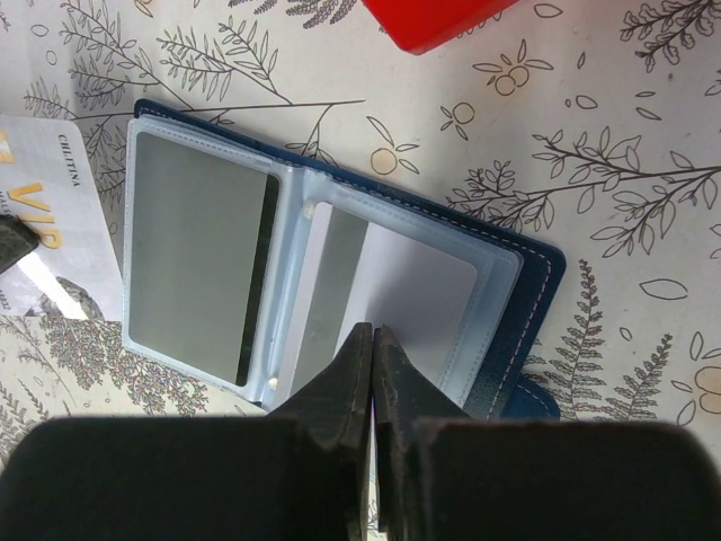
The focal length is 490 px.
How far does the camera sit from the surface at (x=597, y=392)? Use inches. Depth: 5.3 inches.
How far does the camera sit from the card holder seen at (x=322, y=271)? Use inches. Depth: 6.5 inches.
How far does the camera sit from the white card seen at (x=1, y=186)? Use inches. Depth: 6.5 inches.
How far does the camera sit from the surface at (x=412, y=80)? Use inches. Depth: 5.4 inches.
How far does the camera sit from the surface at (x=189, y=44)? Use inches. Depth: 6.7 inches.
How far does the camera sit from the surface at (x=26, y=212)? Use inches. Depth: 6.7 inches.
